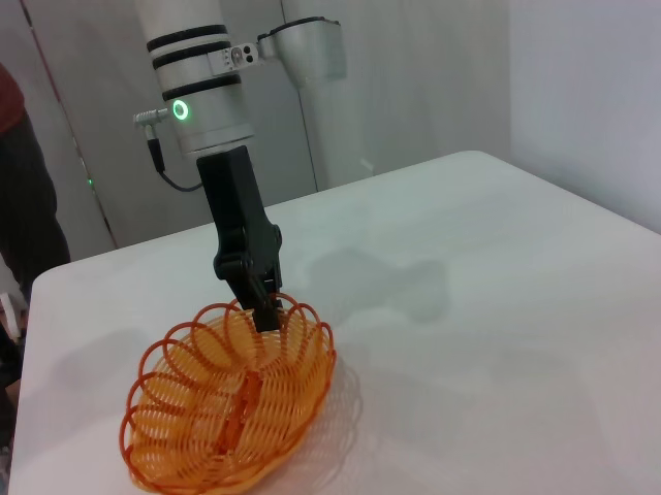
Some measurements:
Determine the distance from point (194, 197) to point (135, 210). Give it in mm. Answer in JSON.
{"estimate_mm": 190}

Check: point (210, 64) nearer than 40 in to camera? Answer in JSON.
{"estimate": true}

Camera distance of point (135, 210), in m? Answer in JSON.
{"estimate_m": 2.027}

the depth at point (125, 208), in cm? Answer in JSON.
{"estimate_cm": 201.5}

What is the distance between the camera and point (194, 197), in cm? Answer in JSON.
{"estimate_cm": 206.6}

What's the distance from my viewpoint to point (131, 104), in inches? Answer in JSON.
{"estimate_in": 73.1}

